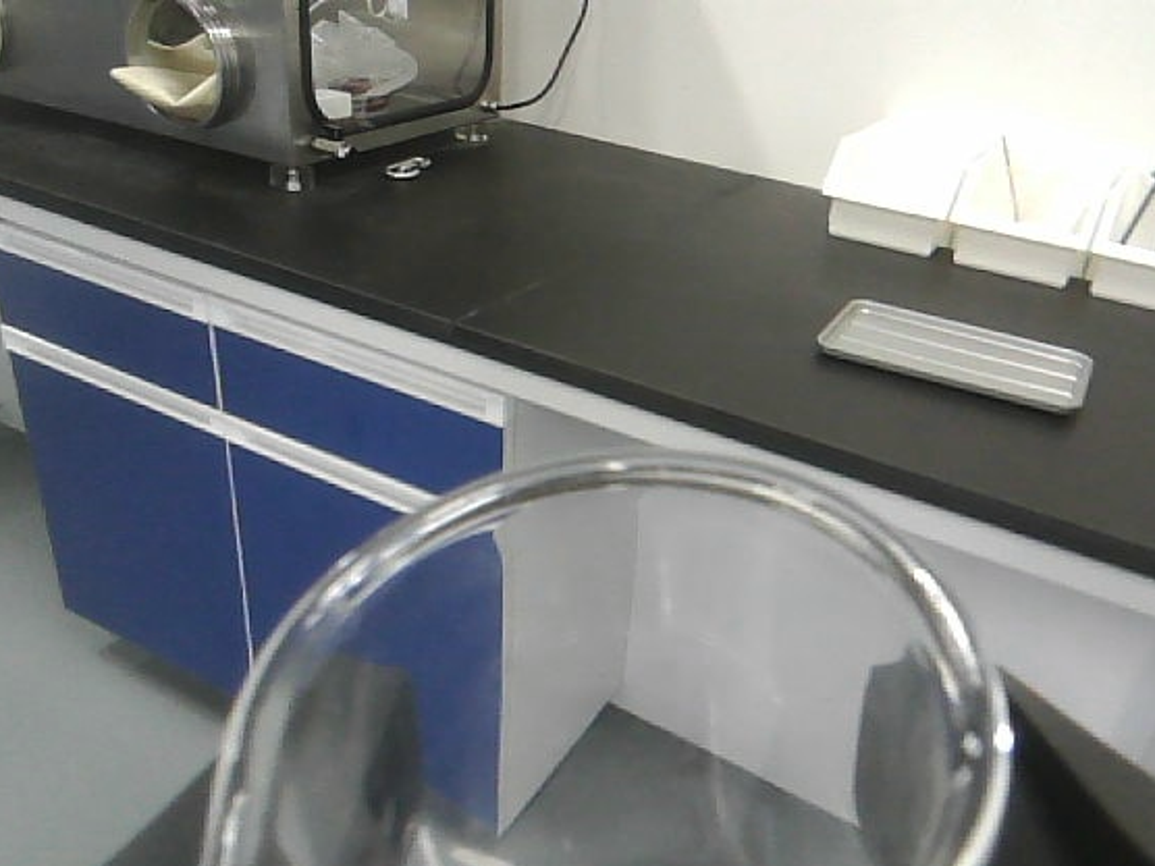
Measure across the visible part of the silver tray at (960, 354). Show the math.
Real span ≈ 24.0 cm
Edges: (829, 321), (1087, 387)
Apparent span = sqrt((1087 - 829)^2 + (387 - 321)^2) = 266 px
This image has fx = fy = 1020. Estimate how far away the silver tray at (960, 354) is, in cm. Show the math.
Depth = focal length * real span / apparent span = 1020 * 24.0 / 266 = 92.0 cm
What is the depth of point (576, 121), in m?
1.64
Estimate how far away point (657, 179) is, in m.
1.46
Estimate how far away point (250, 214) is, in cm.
115.3
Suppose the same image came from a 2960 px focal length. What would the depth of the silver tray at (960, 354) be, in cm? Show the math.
Depth = focal length * real span / apparent span = 2960 * 24.0 / 266 = 267.1 cm
